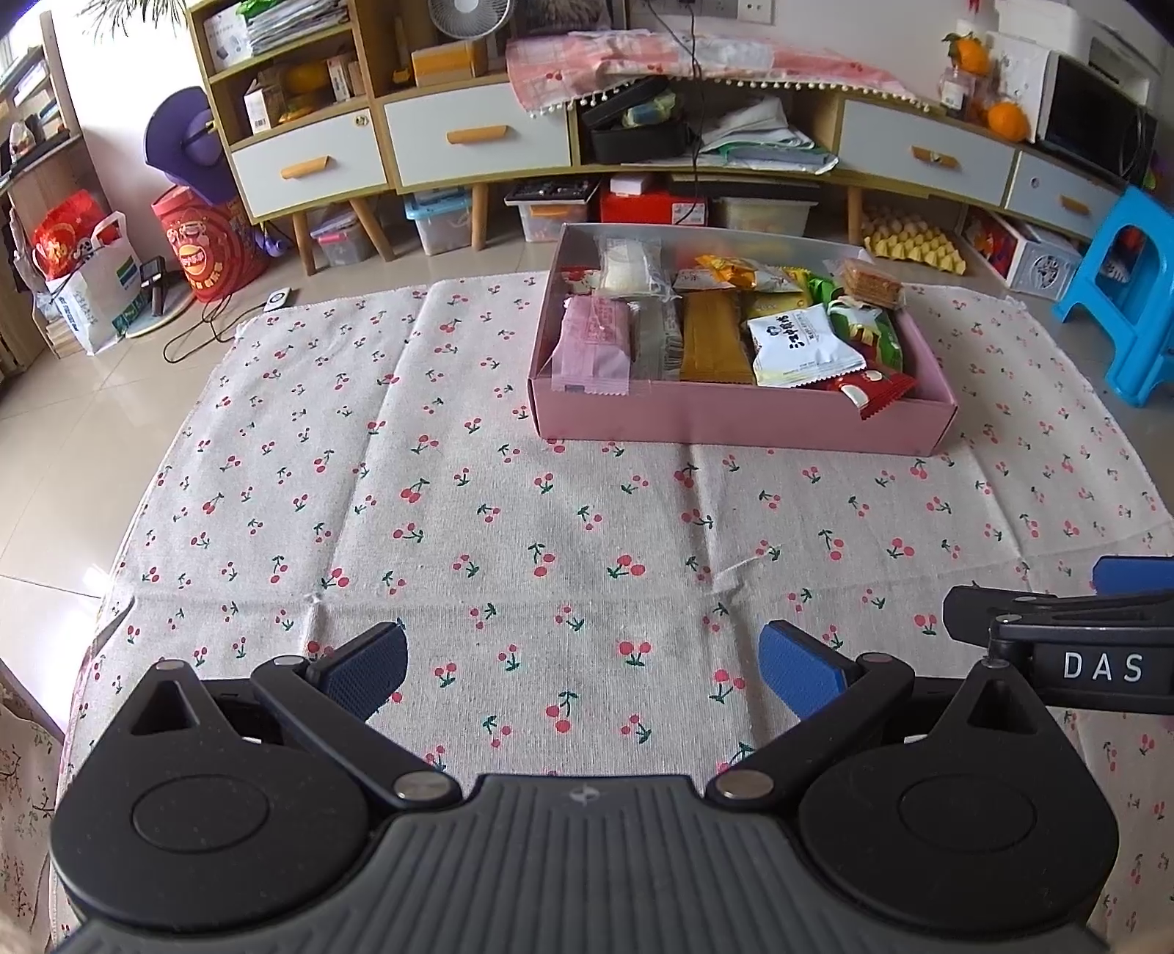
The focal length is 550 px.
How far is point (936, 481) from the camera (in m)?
0.283
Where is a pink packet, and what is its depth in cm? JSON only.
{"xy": [593, 345], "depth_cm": 27.3}
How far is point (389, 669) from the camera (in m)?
0.123
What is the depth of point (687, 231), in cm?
38.7
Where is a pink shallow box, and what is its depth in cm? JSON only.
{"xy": [740, 423], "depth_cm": 29.0}
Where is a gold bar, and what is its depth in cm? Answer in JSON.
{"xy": [712, 336], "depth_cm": 31.2}
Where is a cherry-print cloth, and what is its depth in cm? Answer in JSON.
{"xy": [513, 529], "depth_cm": 27.7}
